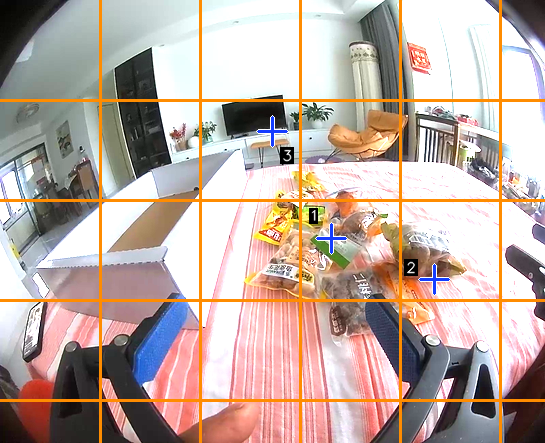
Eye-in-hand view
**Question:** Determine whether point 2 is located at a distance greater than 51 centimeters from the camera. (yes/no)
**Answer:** No.

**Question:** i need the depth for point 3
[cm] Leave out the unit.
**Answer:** 271.6

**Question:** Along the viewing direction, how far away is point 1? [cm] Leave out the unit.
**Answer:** 26.4

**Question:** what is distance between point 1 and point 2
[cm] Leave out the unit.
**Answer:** 15.1

